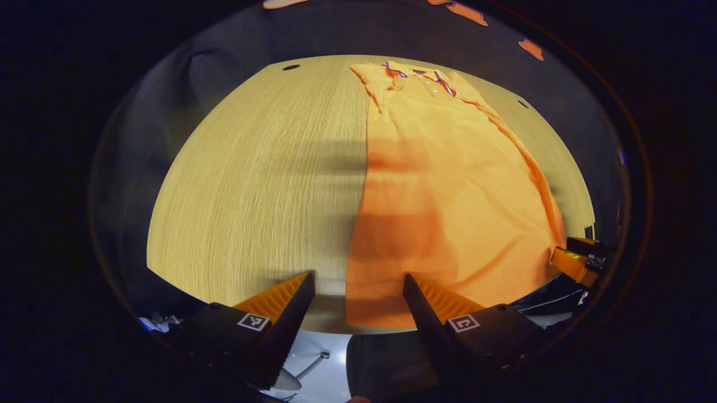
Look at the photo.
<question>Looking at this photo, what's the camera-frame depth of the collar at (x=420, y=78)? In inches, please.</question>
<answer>It's about 11.9 in away.</answer>
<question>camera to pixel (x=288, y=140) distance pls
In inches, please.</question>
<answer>It's roughly 8.2 in from the lens.</answer>
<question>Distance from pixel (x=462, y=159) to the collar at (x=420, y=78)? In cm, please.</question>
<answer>That's roughly 29.7 cm.</answer>
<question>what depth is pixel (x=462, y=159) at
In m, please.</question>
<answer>Around 0.194 m.</answer>
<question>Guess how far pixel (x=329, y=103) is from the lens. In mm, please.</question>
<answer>About 246 mm from the camera.</answer>
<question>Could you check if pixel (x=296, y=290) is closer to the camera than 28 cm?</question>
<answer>yes</answer>
